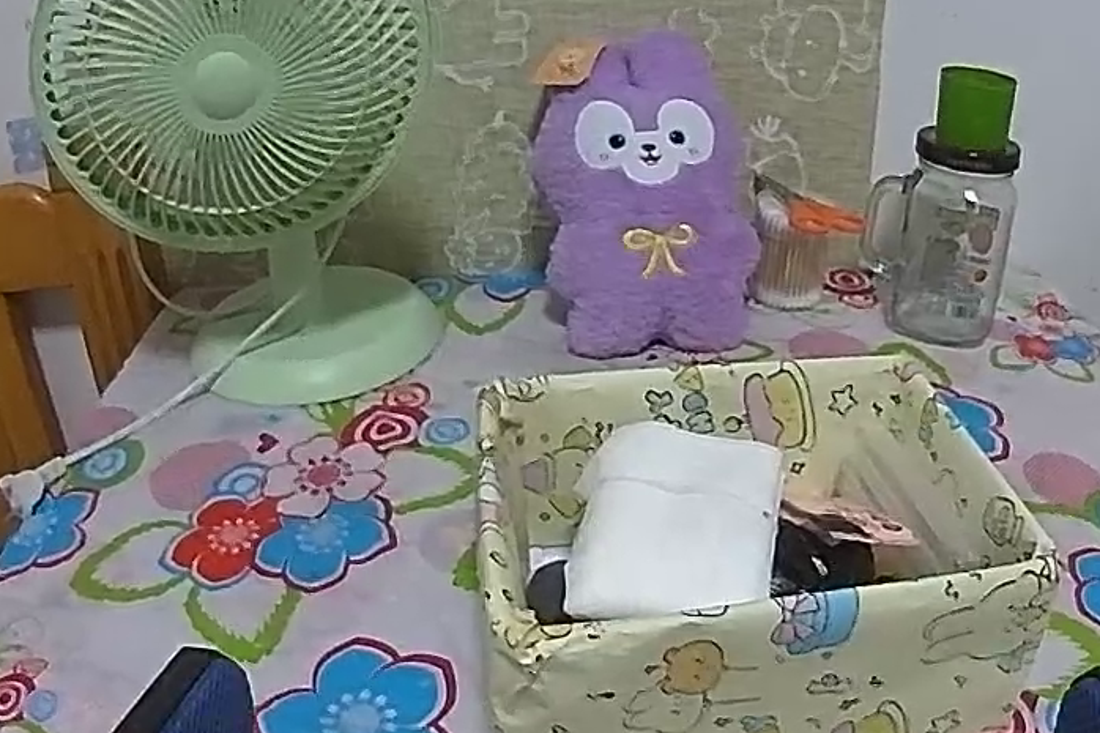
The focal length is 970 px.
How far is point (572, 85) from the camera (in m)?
0.626
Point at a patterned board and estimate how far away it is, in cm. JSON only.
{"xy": [795, 18], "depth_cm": 66.9}
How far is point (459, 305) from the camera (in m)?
0.691
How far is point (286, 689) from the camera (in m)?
0.374
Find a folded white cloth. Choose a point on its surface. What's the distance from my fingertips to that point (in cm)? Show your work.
Where the fingertips would meet: at (645, 632), depth ≈ 13.1 cm
Folded white cloth: at (675, 530), depth ≈ 33.9 cm
Ahead = object depth − fingertip depth = 33.9 − 13.1 = 20.8 cm
Right of the fingertips ≈ 1.0 cm
Down from the fingertips ≈ 1.8 cm
Total distance = √(ahead² + right² + down²) = √(20.8² + 1.0² + 1.8²) = 20.9 cm
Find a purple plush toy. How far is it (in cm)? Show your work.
Location: (637, 210)
Opposite edges: (547, 211), (745, 182)
Apparent size = √((745 − 547)² + (211 − 182)²) = 200 px
Real size ≈ 13.2 cm
Distance from the camera = focal length × real size / apparent size = 970 × 13.2 / 200 = 64.0 cm
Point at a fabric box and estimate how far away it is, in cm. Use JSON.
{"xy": [765, 667], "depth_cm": 30.0}
